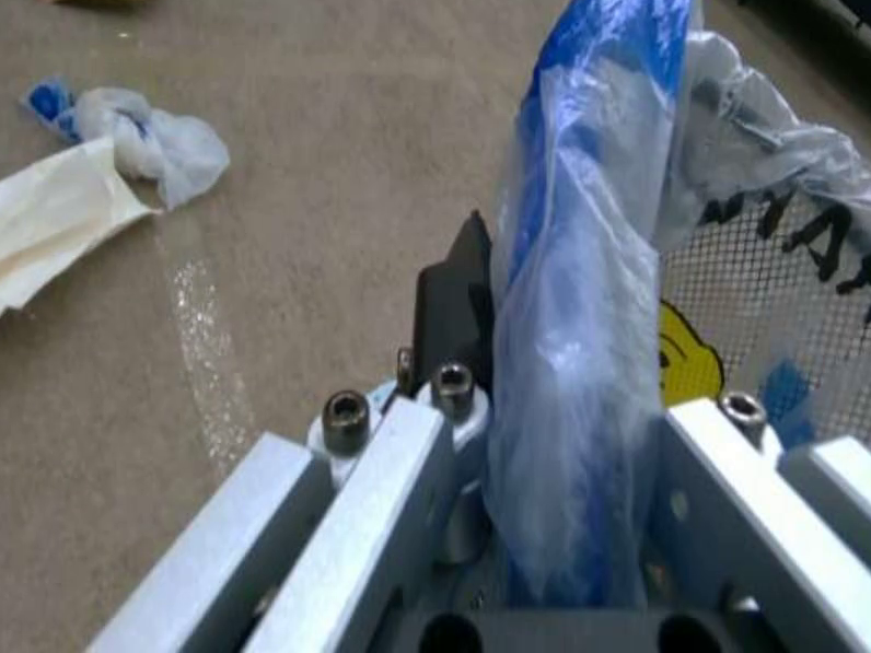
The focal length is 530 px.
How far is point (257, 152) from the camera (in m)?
0.617
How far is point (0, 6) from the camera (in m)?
0.591
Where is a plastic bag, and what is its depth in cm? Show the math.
Position in the image: (176, 151)
Edge pixels: (55, 78), (213, 183)
Span in pixels = √((213 − 55)² + (183 − 78)²) = 190 px
Real span ≈ 18.0 cm
Distance = focal length × real span ÷ span in pixels = 530 × 18.0 ÷ 190 = 50.2 cm
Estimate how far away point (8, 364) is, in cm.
39.4
